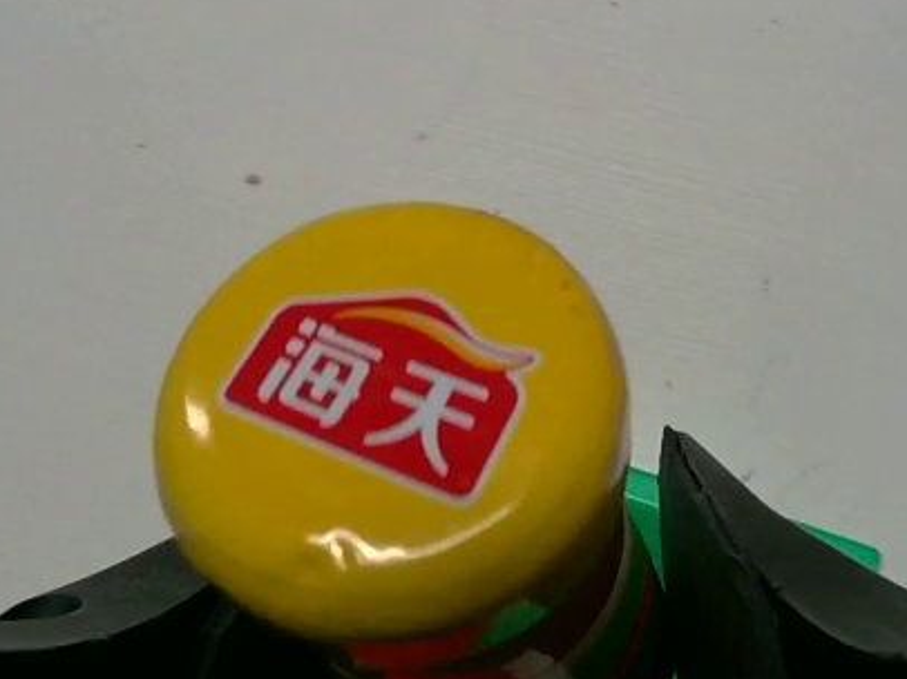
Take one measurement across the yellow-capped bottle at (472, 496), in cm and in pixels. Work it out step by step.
Actual size: about 3.3 cm
Opposite edges: (318, 640), (620, 359)
Size in pixels = sqrt((620 - 318)^2 + (640 - 359)^2) = 413 px
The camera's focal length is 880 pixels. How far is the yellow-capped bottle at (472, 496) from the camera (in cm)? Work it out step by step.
Depth = focal length * actual size / size in pixels = 880 * 3.3 / 413 = 7.0 cm
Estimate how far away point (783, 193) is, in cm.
35.5
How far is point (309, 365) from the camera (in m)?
0.071
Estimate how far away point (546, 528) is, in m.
0.066
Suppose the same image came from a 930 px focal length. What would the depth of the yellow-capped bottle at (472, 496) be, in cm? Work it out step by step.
Depth = focal length * actual size / size in pixels = 930 * 3.3 / 413 = 7.4 cm
